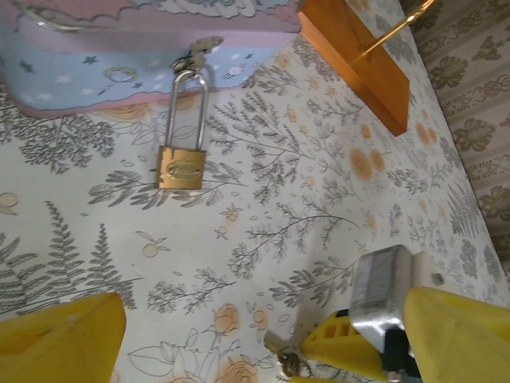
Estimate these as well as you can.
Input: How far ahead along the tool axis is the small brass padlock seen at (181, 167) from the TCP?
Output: 10.9 cm
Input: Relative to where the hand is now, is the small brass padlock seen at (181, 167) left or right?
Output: left
